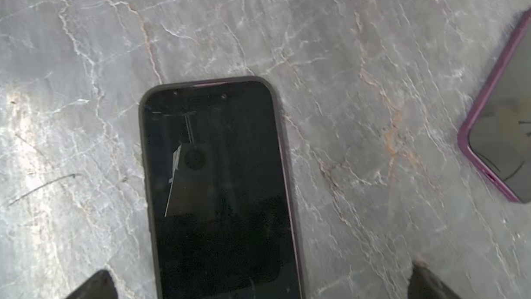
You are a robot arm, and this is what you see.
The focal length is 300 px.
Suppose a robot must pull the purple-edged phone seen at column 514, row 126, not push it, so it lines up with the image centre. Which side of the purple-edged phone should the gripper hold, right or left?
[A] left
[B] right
[A] left
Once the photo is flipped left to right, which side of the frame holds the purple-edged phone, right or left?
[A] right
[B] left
[B] left
